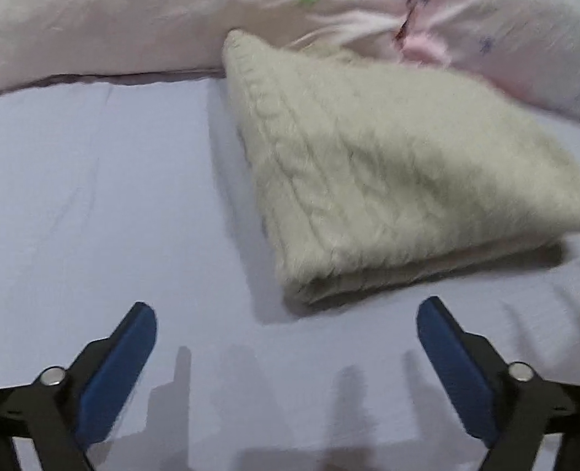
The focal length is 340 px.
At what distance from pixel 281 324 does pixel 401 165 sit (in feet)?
0.277

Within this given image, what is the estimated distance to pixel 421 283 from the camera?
0.534 ft

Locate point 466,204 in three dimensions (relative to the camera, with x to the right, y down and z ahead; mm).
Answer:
(80, -13, 139)

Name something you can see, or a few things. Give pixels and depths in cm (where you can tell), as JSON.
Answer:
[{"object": "cream cable-knit sweater", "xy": [395, 175]}, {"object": "lavender bed sheet", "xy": [30, 225], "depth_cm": 15.1}]

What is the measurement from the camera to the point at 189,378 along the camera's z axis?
12.1 cm

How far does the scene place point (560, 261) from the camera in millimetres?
185

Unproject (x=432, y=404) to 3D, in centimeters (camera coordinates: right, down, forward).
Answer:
(6.0, 7.3, 12.3)

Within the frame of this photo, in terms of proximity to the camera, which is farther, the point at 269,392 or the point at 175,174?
the point at 175,174

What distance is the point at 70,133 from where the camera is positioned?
20.4 centimetres

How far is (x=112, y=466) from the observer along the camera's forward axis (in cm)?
9.3

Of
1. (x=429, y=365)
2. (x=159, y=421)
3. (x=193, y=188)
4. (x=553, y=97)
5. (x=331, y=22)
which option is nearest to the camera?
(x=159, y=421)

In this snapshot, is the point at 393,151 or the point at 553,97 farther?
the point at 553,97

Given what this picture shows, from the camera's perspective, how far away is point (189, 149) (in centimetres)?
20.6

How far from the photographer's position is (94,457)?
93 millimetres

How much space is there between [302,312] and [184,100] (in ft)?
0.633

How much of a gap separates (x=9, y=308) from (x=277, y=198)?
141mm

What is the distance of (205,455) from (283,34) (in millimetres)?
331

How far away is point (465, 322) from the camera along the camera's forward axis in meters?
0.150
